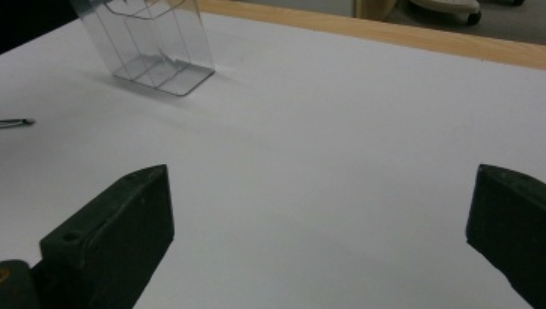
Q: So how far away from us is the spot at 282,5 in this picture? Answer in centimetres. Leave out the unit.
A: 160.4
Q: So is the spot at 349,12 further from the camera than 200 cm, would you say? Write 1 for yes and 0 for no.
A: 0
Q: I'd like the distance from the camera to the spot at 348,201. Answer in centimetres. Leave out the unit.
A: 23.3
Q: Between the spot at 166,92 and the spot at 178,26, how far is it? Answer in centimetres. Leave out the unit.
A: 7.7
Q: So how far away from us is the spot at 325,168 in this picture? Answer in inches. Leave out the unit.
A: 10.2
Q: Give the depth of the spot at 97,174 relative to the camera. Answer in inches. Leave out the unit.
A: 11.4
